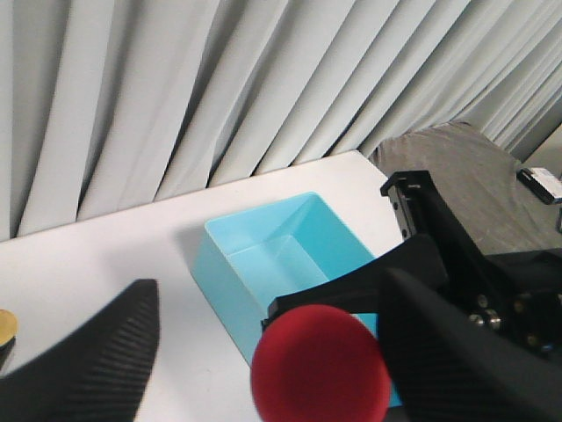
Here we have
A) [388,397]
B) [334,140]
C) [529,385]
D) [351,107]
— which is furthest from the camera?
[334,140]

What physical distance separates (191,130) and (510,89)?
1.338 metres

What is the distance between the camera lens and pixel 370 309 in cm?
17.8

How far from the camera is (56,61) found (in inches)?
16.72

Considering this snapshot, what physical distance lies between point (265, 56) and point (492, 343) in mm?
618

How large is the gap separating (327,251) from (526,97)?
4.518ft

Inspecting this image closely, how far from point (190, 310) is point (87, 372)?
0.542 metres

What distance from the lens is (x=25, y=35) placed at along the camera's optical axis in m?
0.390

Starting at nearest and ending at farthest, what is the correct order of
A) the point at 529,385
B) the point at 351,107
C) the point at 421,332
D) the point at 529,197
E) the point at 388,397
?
the point at 529,385 → the point at 421,332 → the point at 388,397 → the point at 351,107 → the point at 529,197

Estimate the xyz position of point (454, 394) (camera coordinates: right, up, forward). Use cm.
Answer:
(3.2, -3.7, 7.9)

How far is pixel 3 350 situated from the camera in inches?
16.88

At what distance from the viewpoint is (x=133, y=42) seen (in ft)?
1.496

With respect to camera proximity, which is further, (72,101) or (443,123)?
(443,123)

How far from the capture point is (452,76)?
46.07 inches

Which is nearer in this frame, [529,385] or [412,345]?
[529,385]

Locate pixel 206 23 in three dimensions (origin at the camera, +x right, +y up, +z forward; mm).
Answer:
(-81, 183, 472)

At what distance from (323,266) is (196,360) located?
280mm

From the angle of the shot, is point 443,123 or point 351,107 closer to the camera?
point 351,107

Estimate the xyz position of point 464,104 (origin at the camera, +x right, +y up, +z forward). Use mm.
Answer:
(621, 295, 1466)

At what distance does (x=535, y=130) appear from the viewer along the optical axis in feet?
7.327

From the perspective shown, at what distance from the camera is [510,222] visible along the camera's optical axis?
120.2cm

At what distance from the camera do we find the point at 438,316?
8.9 centimetres

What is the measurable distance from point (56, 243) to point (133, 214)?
0.386 ft
